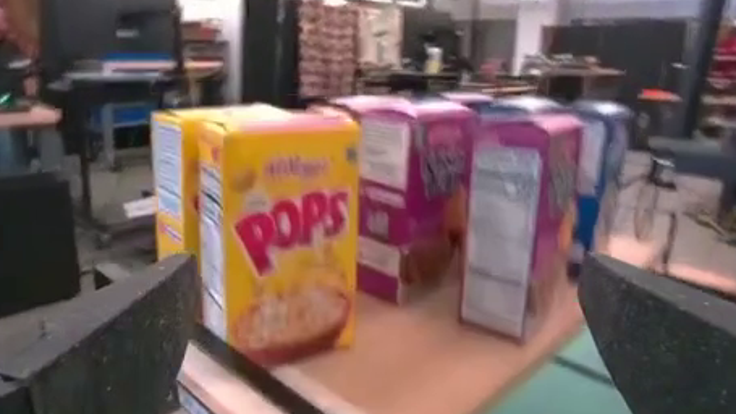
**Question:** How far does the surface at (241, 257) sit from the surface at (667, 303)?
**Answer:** 18.6 centimeters

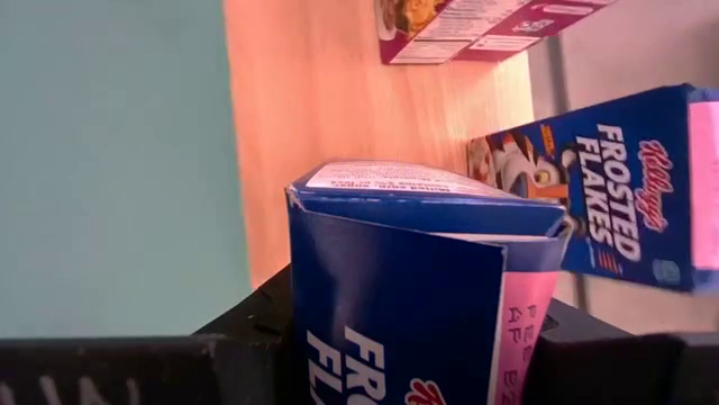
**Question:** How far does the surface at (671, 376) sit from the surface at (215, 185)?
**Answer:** 32.9 centimeters

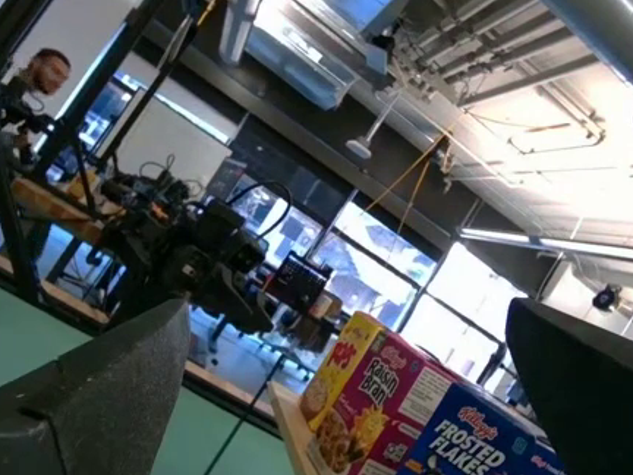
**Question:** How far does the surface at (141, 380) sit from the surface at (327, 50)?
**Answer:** 329.1 centimeters

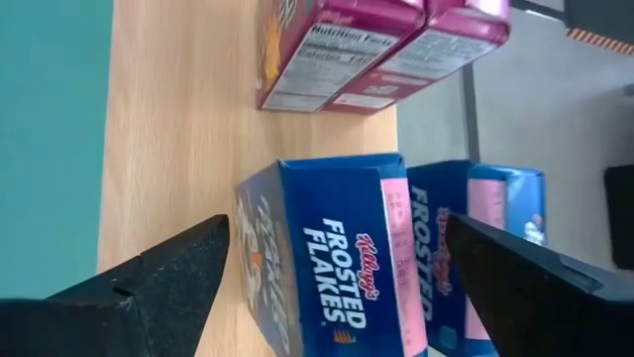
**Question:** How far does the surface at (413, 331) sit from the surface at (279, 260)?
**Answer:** 4.5 centimeters

